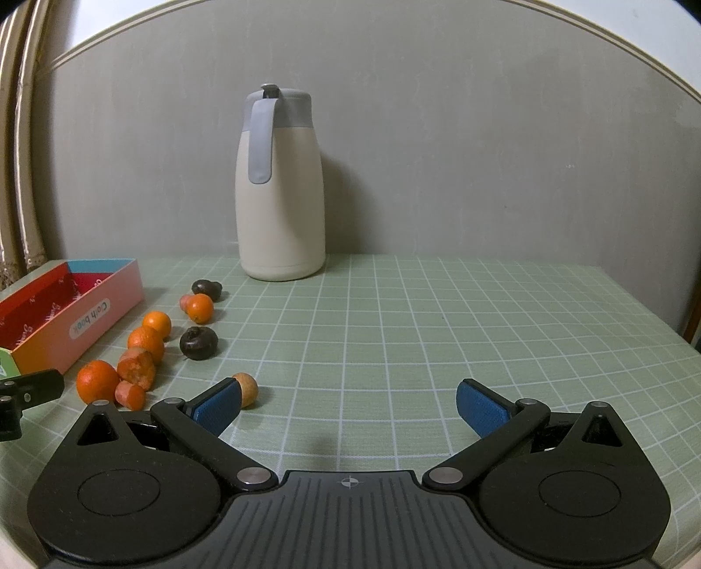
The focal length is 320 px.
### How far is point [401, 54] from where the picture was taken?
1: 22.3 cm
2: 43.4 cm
2

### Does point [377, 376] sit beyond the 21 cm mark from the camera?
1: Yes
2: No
1

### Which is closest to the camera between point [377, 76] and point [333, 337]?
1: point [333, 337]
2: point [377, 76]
1

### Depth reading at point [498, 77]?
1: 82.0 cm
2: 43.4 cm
2

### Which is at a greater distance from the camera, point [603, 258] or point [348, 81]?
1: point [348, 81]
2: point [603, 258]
2

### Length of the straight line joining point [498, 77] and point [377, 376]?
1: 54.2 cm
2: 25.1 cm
1

